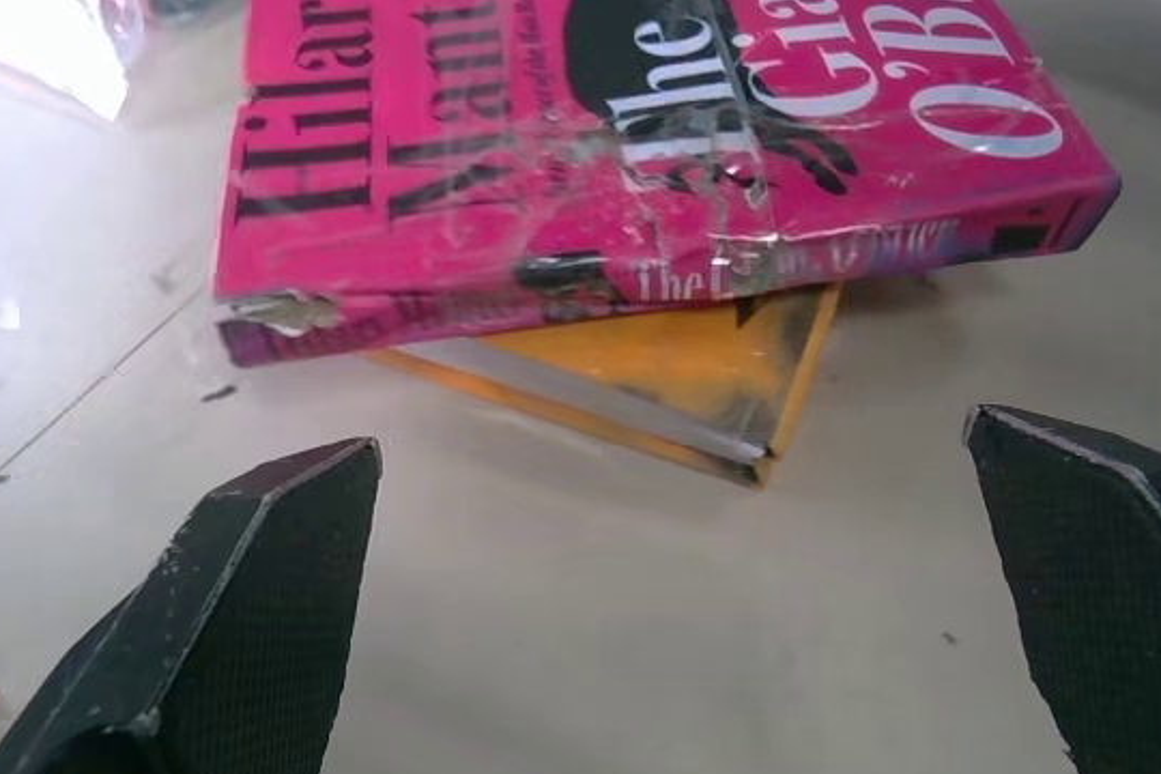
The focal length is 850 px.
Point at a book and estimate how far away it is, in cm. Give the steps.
Position in the image: (525, 130)
Edge pixels: (230, 160), (1045, 76)
Size in pixels = √((1045 − 230)² + (160 − 76)²) = 819 px
Real size ≈ 19.8 cm
Depth = focal length × real size / size in pixels = 850 × 19.8 / 819 = 20.5 cm
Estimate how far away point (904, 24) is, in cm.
21.9
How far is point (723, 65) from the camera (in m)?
0.214
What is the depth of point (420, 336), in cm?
19.1
